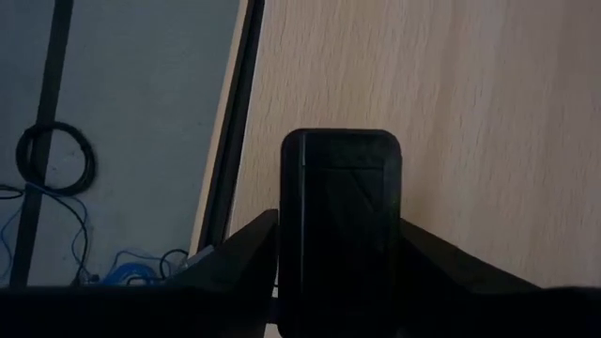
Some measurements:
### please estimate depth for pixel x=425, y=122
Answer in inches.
Roughly 5.9 in.

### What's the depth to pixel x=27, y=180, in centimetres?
Roughly 114.1 cm.

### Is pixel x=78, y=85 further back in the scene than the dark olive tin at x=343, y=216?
Yes.

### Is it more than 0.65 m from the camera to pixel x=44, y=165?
Yes.

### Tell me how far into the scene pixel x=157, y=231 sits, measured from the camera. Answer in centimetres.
Roughly 110.3 cm.

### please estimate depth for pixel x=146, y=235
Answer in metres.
Roughly 1.107 m.

